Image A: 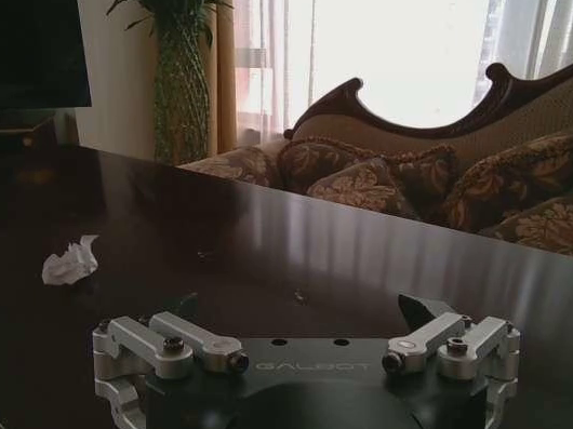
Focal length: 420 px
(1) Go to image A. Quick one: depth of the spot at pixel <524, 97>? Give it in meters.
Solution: Looks like 1.45 m.
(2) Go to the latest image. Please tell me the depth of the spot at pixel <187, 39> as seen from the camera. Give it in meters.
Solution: 2.03 m, roughly.
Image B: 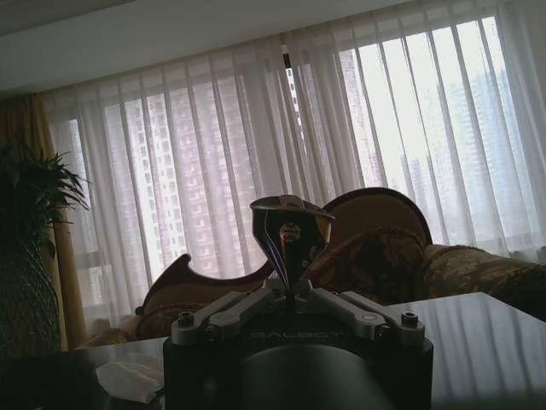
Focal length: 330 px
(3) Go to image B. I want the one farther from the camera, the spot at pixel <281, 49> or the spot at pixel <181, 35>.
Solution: The more distant is the spot at pixel <281, 49>.
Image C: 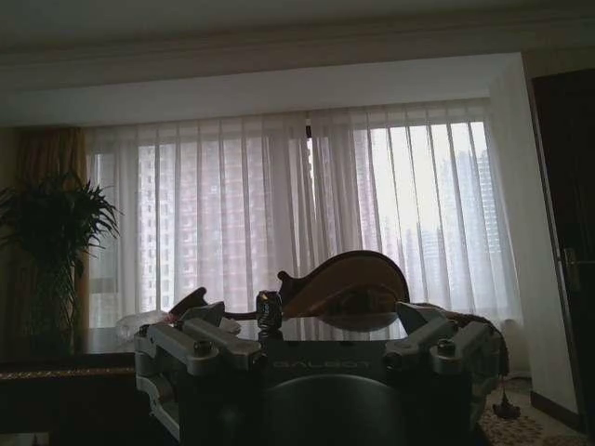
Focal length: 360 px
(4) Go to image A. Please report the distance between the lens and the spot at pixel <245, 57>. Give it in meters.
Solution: I'd say 2.73 m.
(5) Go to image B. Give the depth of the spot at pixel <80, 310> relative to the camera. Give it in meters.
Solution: Maybe 2.50 m.
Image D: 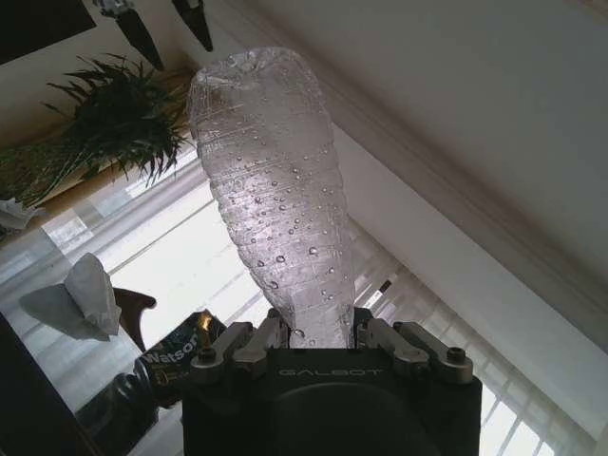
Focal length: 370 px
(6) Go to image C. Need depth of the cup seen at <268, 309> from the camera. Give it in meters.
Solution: About 0.91 m.
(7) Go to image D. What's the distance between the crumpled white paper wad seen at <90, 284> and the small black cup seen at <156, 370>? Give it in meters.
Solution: Roughly 0.12 m.
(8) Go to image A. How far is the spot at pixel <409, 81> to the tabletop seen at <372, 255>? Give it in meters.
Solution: Roughly 1.96 m.
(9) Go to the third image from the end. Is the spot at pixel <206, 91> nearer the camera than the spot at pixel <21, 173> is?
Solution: No.
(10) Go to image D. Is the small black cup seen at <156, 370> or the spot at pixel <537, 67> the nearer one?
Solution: Closer: the small black cup seen at <156, 370>
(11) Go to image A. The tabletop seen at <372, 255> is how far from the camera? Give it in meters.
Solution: Looks like 0.45 m.
